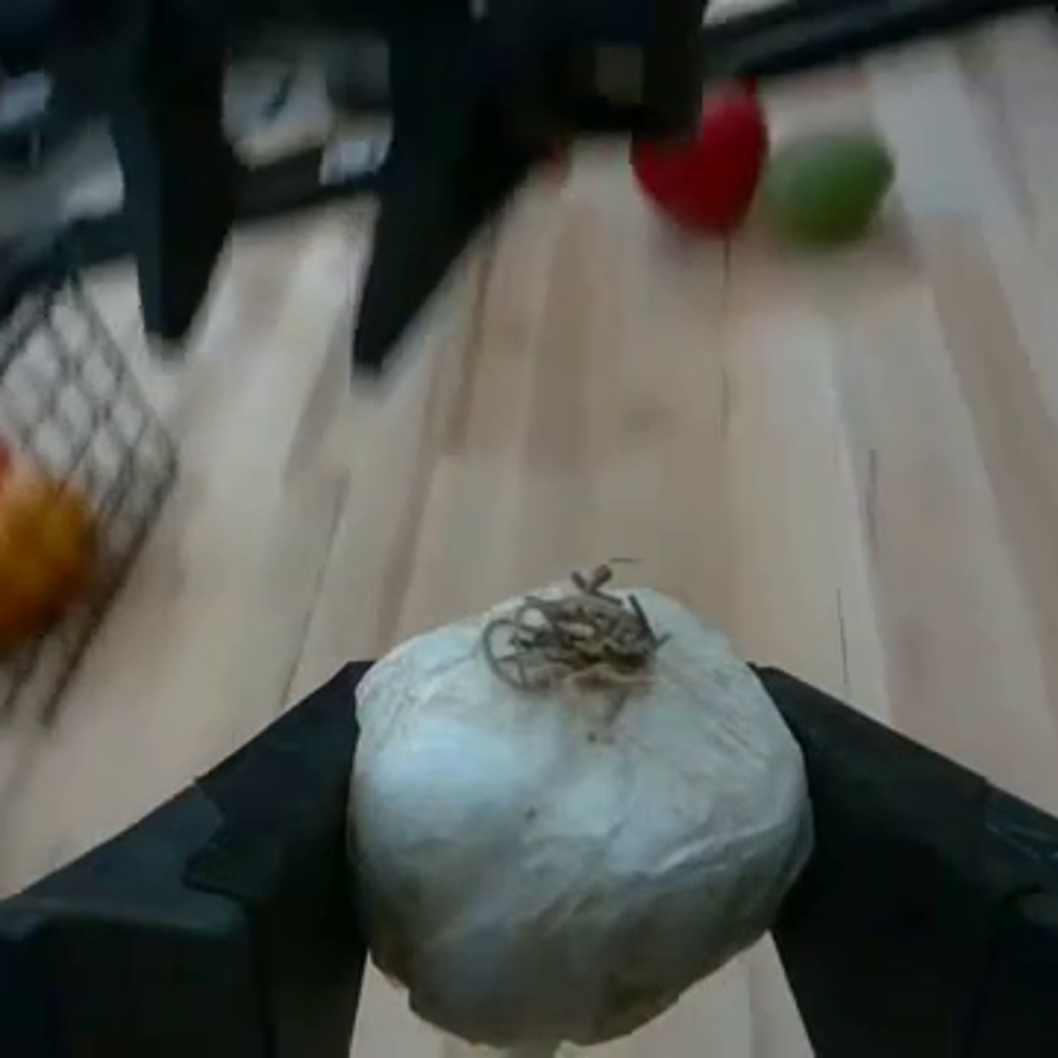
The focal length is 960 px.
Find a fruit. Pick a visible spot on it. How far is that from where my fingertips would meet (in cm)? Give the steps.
Where the fingertips would meet: pixel (563, 704), depth ≈ 11.0 cm
Fruit: pixel (697, 171), depth ≈ 45.6 cm
Ahead = object depth − fingertip depth = 45.6 − 11.0 = 34.6 cm
Right of the fingertips ≈ 9.7 cm
Down from the fingertips ≈ -19.5 cm
Distance = √(ahead² + right² + down²) = √(34.6² + 9.7² + (-19.5)²) = 40.9 cm
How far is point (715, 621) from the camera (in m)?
0.333
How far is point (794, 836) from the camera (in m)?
0.083
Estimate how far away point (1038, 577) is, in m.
0.301
